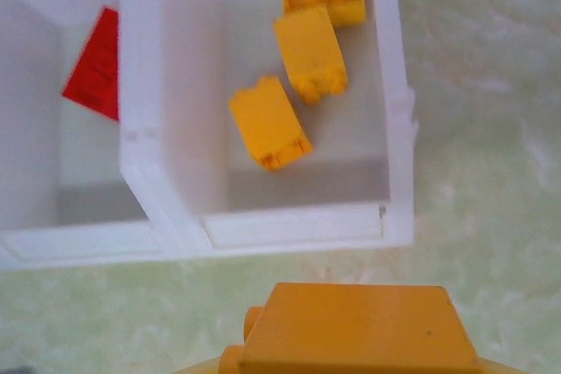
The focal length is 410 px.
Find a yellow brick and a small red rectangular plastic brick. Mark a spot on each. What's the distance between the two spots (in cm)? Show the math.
Yellow brick: pixel (305, 35), depth ≈ 22.8 cm
Small red rectangular plastic brick: pixel (91, 88), depth ≈ 25.5 cm
Offset across the image ≈ 13.7 cm
Depth offset = 25.5 − 22.8 = 2.7 cm
Total distance = √(offset across the image² + depth offset²) = √(13.7² + 2.7²) = 14.0 cm
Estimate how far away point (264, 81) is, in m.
0.228
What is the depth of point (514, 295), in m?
0.229
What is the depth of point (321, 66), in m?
0.225
